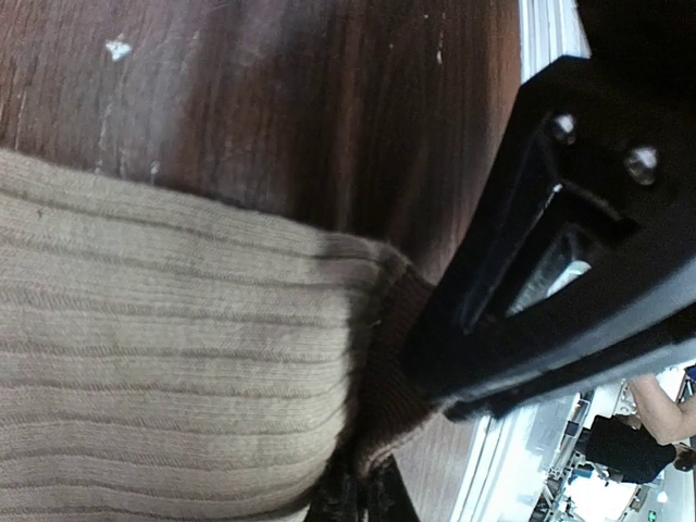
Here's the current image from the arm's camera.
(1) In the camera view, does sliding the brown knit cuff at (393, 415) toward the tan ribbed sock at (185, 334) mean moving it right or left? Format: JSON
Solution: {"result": "left"}
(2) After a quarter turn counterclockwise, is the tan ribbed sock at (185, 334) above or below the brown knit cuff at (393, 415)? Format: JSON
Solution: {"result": "below"}
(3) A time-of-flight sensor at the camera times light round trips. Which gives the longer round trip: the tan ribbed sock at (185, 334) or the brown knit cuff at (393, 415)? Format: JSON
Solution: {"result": "the brown knit cuff"}
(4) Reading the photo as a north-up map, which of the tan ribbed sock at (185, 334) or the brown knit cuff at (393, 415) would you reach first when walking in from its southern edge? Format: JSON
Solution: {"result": "the brown knit cuff"}
